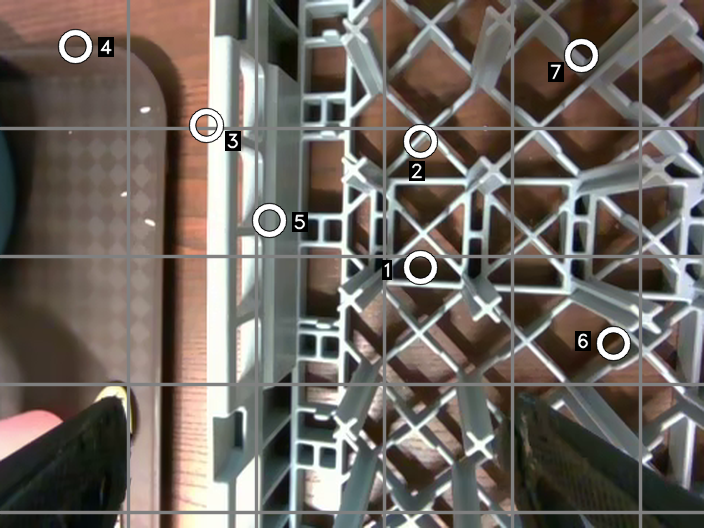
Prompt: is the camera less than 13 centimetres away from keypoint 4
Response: No

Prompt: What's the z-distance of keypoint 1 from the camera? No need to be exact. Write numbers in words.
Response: Twenty-seven centimetres

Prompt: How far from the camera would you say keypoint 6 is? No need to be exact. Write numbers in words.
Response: Twenty-six centimetres

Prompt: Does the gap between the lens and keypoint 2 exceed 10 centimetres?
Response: Yes

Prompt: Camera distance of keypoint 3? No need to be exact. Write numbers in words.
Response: Twenty-nine centimetres

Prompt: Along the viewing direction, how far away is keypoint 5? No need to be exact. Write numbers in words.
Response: Twenty-three centimetres

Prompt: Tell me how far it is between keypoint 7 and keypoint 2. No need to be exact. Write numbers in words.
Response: Nine centimetres

